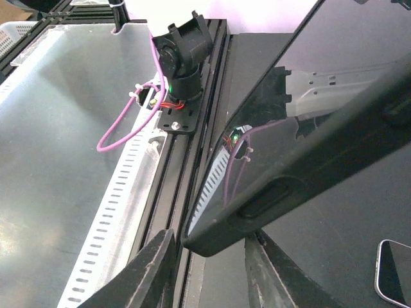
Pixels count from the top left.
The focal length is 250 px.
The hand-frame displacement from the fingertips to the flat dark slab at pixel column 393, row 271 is 9 in to the right, 7 in down and 5 in forward.
